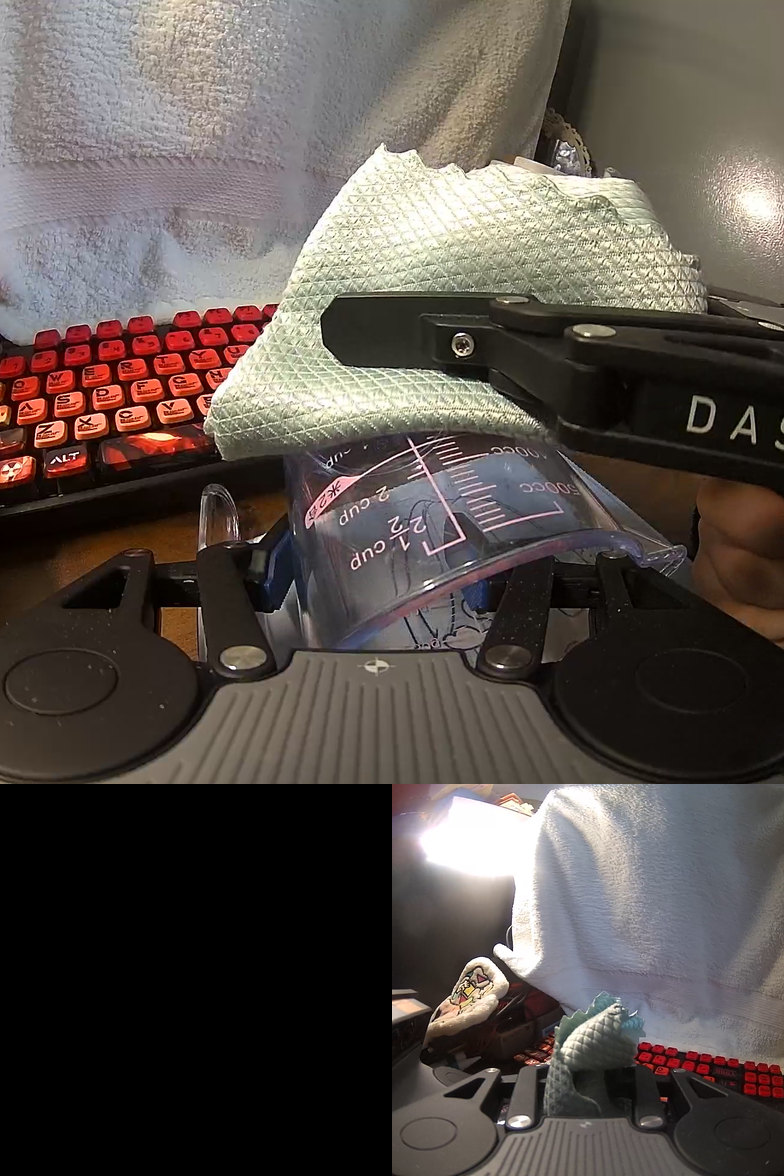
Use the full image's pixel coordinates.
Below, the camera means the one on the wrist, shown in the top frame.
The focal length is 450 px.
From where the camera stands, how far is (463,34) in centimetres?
29.4

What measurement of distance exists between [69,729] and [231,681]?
1.06 inches

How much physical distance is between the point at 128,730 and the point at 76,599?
0.041 meters

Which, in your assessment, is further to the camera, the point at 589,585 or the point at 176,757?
the point at 589,585

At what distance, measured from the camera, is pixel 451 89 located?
0.321m

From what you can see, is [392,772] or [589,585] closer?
[392,772]

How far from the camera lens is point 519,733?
4.4 centimetres

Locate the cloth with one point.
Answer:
[440, 282]

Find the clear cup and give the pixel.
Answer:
[440, 531]

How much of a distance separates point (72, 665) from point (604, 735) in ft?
0.252

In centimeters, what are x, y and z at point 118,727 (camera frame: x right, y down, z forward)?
(-3.6, 4.3, 3.7)

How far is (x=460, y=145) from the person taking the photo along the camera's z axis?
0.348 m

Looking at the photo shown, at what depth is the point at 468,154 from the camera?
14.12 inches

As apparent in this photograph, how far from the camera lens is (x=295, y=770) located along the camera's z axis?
3.8cm

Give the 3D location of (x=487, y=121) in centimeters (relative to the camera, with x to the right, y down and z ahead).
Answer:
(8.8, -24.5, 34.7)

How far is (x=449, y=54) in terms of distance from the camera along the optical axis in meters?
0.300

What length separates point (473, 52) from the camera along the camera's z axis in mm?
310

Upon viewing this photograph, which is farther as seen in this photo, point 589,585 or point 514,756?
point 589,585
